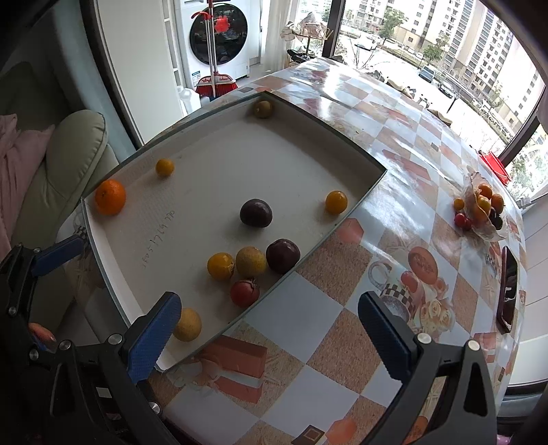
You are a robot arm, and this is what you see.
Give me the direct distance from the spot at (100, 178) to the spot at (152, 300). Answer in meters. About 0.540 meters, straight-line.
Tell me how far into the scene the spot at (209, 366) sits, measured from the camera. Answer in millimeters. I'd say 146 millimeters.
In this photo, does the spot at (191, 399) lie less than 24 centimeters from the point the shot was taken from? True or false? true
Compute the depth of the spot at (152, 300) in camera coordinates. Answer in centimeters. Around 16.2 centimeters.
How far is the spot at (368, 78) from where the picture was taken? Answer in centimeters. The depth is 40.9 centimeters.
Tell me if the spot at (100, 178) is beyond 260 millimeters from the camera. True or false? true
